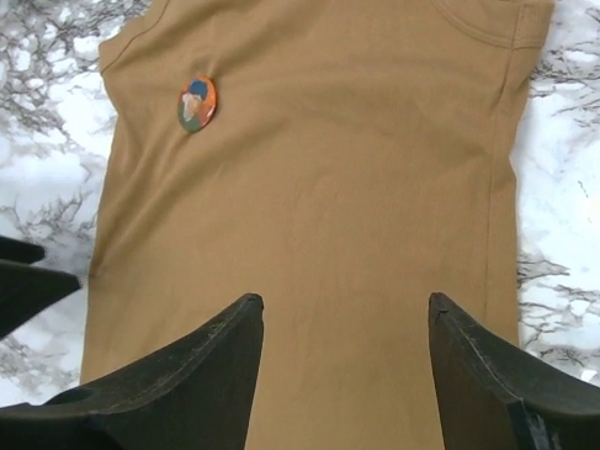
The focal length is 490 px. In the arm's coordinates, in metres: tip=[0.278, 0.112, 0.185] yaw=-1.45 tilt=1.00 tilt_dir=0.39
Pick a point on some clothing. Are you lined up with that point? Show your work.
Clothing: at (344, 189)
Spot straight below the gripper: (457, 289)
Gap right in the image ~ -0.076 m
Gap up in the image ~ 0.069 m
Image right, in the arm's axes = (cos(yaw), sin(yaw)) = (cos(-1.45), sin(-1.45)) = (0.121, -0.993)
Image up, in the arm's axes = (-sin(yaw), cos(yaw)) = (0.993, 0.121)
Move = gap right * image right + gap up * image up = -0.076 * (0.121, -0.993) + 0.069 * (0.993, 0.121) = (0.059, 0.084) m
New position = tip + move = (0.278, 0.112) + (0.059, 0.084) = (0.337, 0.196) m
Length of the move = sqrt(0.059**2 + 0.084**2) = 0.103 m
Lined up (within 0.02 m)? 0.103 >= 0.02, so no
